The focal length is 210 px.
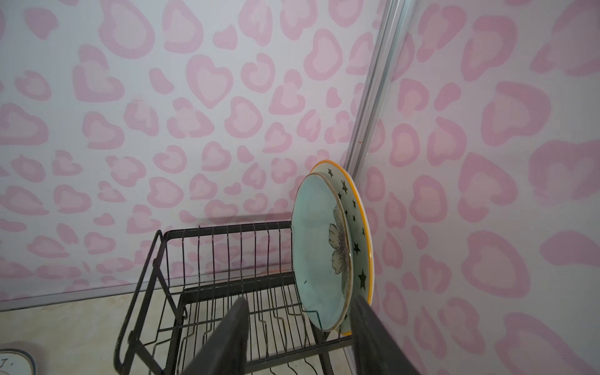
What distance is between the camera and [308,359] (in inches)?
17.05

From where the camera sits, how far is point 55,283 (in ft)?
1.589

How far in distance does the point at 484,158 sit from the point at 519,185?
0.044 metres

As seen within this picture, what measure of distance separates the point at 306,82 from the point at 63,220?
540 millimetres

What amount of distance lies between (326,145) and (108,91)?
389 mm

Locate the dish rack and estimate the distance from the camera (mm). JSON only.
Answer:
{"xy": [227, 227], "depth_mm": 377}

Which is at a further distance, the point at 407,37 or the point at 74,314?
the point at 74,314

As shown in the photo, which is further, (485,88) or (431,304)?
(431,304)

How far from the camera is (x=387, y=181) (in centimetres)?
41.1

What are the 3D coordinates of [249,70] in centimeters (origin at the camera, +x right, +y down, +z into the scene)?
(-8.3, -18.9, 35.8)

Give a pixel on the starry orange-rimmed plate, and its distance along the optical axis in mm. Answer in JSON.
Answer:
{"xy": [357, 233], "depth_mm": 229}

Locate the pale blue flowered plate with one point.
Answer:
[318,253]

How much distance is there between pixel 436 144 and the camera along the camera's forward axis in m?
0.310

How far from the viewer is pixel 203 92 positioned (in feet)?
1.183

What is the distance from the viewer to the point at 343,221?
257 mm

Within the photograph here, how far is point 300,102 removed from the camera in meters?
0.404

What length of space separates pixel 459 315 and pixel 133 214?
60.5 cm

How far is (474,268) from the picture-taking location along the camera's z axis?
26.8cm

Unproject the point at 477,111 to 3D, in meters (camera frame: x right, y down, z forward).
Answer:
(0.220, -0.089, 0.257)

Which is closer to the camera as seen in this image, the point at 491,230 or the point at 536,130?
the point at 536,130
